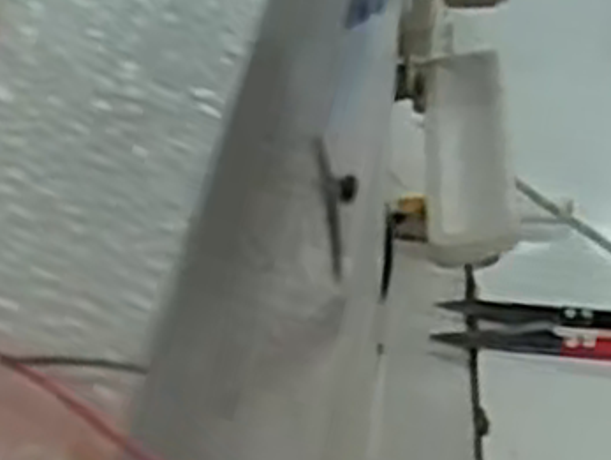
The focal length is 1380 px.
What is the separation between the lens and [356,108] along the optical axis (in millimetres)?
455

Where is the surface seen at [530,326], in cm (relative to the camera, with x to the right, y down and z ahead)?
(7.2, 3.1, 44.4)

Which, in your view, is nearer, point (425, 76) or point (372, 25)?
point (372, 25)

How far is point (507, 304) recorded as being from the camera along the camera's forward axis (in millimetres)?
448

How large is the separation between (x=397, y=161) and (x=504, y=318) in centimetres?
7.4

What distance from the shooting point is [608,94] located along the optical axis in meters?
0.60

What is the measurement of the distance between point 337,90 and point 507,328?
0.307 ft

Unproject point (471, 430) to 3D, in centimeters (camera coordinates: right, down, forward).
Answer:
(4.8, 5.8, 40.2)

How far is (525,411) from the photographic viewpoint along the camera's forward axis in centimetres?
41.0

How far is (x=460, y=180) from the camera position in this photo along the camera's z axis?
0.44 m

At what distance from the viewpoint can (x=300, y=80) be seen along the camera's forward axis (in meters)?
0.45

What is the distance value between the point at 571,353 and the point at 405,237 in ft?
0.27

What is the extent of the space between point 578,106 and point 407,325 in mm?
203

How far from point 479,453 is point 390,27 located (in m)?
0.13

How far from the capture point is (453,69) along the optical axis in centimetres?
46.0

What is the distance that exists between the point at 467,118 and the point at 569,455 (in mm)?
106

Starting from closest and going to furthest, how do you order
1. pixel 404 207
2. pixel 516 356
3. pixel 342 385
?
pixel 342 385, pixel 516 356, pixel 404 207

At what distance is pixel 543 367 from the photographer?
0.43m

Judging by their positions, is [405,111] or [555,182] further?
[555,182]

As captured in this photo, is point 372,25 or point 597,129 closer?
point 372,25

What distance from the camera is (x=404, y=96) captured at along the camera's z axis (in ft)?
1.51

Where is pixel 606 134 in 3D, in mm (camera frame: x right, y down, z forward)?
(131, -41, 615)

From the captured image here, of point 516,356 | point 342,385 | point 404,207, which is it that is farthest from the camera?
point 404,207
